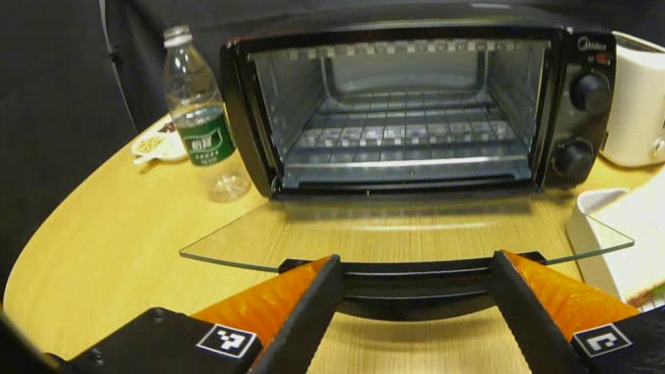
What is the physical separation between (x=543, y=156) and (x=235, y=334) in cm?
26.3

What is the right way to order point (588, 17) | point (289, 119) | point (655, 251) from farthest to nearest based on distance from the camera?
point (588, 17) > point (289, 119) > point (655, 251)

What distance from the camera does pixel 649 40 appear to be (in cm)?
37.1

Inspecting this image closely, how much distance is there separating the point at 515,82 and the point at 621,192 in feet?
0.530

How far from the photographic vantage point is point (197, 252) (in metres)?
0.311

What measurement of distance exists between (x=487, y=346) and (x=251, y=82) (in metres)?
0.287

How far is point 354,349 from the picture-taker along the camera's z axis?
210 mm

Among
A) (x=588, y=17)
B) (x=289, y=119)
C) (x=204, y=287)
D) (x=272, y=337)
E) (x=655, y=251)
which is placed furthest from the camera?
(x=588, y=17)

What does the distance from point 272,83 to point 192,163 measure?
14.3cm

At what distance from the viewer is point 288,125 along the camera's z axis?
323mm

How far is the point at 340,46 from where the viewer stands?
0.676ft

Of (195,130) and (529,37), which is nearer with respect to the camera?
(529,37)

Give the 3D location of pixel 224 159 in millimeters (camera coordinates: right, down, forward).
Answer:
(-119, -28, 337)

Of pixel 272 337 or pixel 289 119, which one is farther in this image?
pixel 289 119

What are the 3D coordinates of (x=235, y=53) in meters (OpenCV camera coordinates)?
(-0.082, -0.110, 0.225)

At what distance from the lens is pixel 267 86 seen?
27.0 cm

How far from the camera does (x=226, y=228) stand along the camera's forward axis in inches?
13.20

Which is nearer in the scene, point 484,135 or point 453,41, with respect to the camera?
point 453,41

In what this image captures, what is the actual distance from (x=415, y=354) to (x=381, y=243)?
0.386ft

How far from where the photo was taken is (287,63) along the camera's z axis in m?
0.306

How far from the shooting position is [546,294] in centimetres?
9.6

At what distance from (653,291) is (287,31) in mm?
339

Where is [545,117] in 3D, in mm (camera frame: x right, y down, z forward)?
(166, -58, 207)
